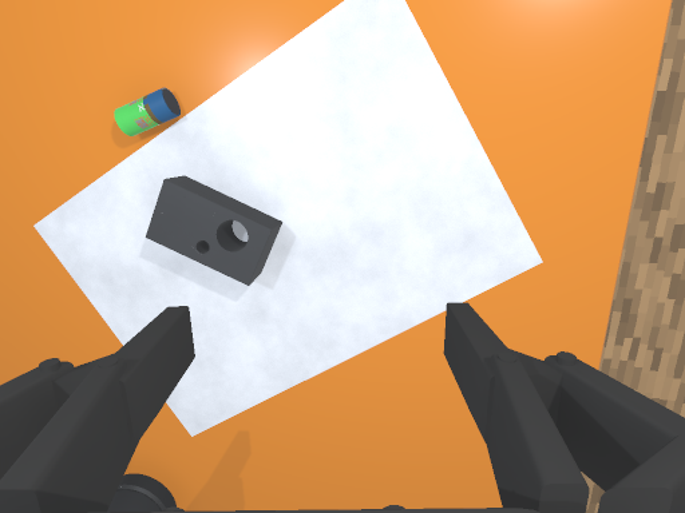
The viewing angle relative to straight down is 16 deg.
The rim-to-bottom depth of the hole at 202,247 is 2 cm.
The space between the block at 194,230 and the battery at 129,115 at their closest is 5 cm.
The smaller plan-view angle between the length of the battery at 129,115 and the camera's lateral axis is 21 deg.
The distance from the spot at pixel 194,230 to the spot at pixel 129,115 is 11 cm.
